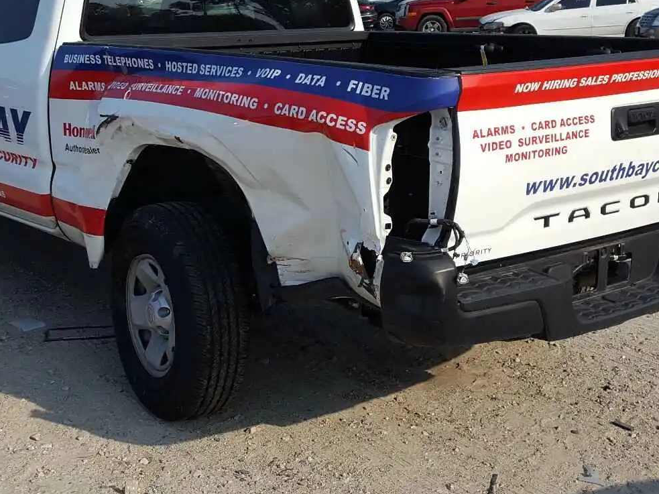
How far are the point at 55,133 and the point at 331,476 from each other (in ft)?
6.56

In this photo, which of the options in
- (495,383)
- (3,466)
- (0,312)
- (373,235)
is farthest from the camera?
(0,312)

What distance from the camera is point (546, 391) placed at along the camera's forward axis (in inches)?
179

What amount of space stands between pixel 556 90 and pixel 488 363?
1.77 meters

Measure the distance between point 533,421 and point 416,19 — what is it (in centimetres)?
2434

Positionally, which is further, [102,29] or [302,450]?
[102,29]

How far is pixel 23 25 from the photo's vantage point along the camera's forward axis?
488 cm

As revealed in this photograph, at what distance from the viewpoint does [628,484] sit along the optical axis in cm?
373

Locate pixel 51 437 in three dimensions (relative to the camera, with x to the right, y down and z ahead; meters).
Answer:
(-1.11, 0.76, 4.14)

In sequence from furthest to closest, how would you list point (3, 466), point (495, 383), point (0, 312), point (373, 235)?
point (0, 312)
point (495, 383)
point (3, 466)
point (373, 235)

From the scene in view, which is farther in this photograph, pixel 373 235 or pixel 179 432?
pixel 179 432

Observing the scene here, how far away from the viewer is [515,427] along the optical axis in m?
4.20

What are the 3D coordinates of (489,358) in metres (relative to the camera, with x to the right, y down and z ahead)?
(0.76, 0.53, 4.92)

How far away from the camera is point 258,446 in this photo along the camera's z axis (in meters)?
4.07

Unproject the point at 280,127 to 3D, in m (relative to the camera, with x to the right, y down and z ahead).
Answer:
(-0.17, -0.41, 3.48)

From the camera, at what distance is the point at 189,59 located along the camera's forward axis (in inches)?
154

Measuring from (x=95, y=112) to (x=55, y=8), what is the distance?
71cm

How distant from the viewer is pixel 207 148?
375cm

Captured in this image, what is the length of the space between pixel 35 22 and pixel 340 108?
85.1 inches

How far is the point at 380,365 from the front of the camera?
482 cm

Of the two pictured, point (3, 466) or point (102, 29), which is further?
point (102, 29)

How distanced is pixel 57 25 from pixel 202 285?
5.39ft

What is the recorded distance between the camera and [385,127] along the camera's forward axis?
3199 mm
